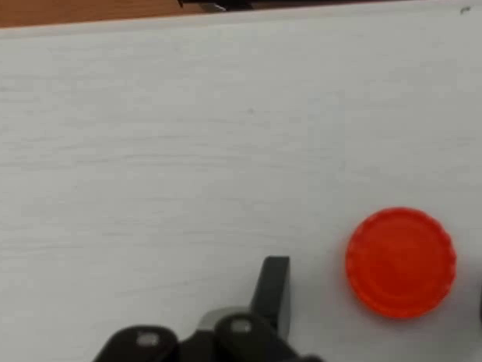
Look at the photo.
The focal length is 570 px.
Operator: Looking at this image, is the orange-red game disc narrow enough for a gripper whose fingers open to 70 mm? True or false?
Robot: true
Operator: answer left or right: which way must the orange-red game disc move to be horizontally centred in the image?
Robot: left
